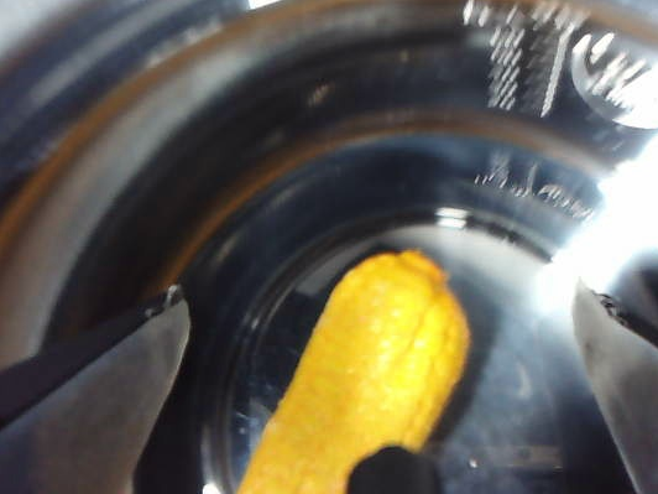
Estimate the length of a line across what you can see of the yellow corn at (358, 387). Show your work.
Physical size ≈ 4.0 cm
Opposite edges: (301, 359), (434, 425)
Size in pixels = √((434 − 301)² + (425 − 359)²) = 148 px
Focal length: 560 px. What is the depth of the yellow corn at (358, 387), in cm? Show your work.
Depth = focal length × physical size ÷ size in pixels = 560 × 4.0 ÷ 148 = 15.1 cm
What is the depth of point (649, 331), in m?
0.110
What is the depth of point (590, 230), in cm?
17.9
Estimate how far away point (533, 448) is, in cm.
18.3
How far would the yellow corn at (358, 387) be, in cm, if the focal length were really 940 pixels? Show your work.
Depth = focal length × physical size ÷ size in pixels = 940 × 4.0 ÷ 148 = 25.4 cm
